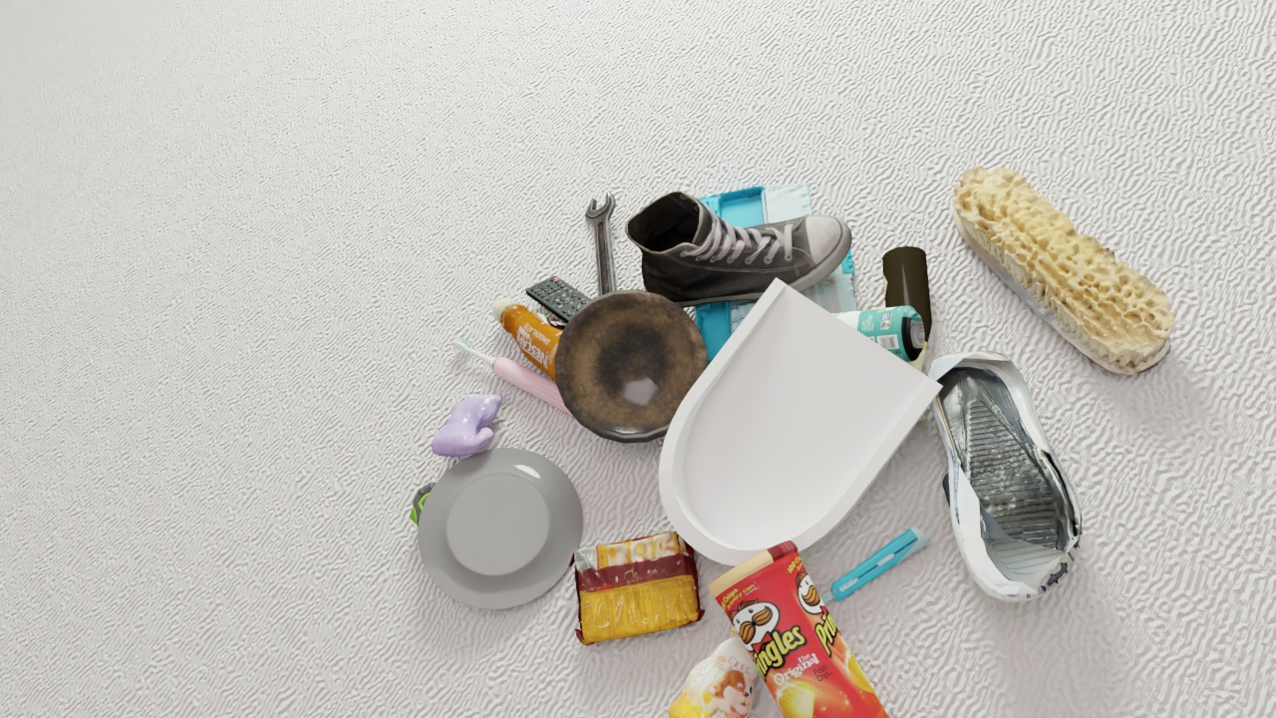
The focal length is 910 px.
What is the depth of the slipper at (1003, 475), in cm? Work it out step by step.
Opposite edges: (965, 352), (1038, 595)
True size parallel to the image plane ~ 23.3 cm
Apparent size = sqrt((1038 - 965)**2 + (595 - 352)**2) = 254 px
Distance from the camera = focal length * true size / apparent size = 910 * 23.3 / 254 = 83.5 cm
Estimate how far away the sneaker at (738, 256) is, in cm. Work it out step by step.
Opposite edges: (626, 228), (842, 262)
True size parallel to the image plane ~ 23.3 cm
Apparent size = sqrt((842 - 626)**2 + (262 - 228)**2) = 219 px
Distance from the camera = focal length * true size / apparent size = 910 * 23.3 / 219 = 96.8 cm
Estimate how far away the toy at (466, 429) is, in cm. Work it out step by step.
Opposite edges: (493, 394), (451, 457)
True size parallel to the image plane ~ 8.7 cm
Apparent size = sqrt((493 - 451)**2 + (457 - 394)**2) = 76 px
Distance from the camera = focal length * true size / apparent size = 910 * 8.7 / 76 = 104.2 cm
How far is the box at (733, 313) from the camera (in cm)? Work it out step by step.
Opposite edges: (712, 195), (712, 357)
True size parallel to the image plane ~ 18.5 cm
Apparent size = 357 - 195 = 162 px
Distance from the camera = focal length * true size / apparent size = 910 * 18.5 / 162 = 103.9 cm
